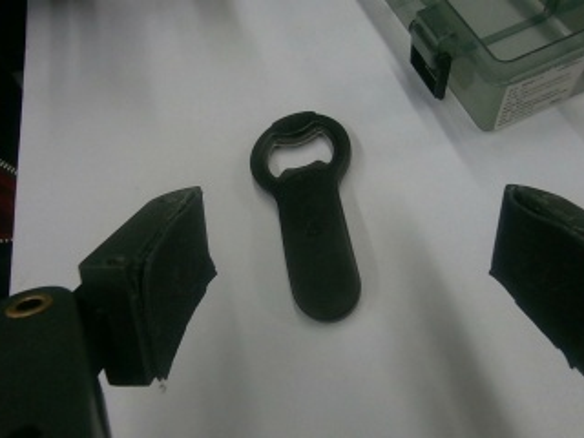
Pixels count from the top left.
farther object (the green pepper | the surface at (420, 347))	Can't see any green pepper
the opener distance from lens	15.6 centimetres
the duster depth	Not in frame
the surface at (537, 333) depth	12.8 centimetres
